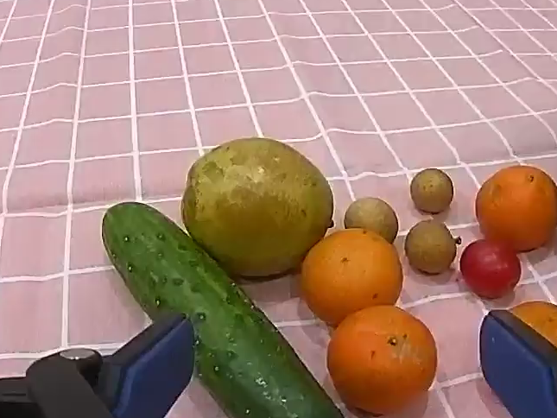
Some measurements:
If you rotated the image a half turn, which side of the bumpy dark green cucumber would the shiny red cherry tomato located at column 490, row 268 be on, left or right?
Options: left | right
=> left
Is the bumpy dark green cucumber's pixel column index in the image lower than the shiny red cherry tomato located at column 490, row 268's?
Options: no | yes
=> yes
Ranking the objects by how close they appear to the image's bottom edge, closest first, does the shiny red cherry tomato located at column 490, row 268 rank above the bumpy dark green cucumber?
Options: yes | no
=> no
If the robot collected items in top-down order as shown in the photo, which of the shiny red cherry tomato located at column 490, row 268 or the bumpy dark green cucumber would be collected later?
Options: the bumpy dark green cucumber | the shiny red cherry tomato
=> the bumpy dark green cucumber
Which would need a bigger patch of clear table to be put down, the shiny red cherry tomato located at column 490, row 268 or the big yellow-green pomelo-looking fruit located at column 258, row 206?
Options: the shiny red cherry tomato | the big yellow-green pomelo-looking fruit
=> the big yellow-green pomelo-looking fruit
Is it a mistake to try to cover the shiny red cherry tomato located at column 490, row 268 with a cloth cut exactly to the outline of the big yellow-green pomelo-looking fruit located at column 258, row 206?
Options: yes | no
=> no
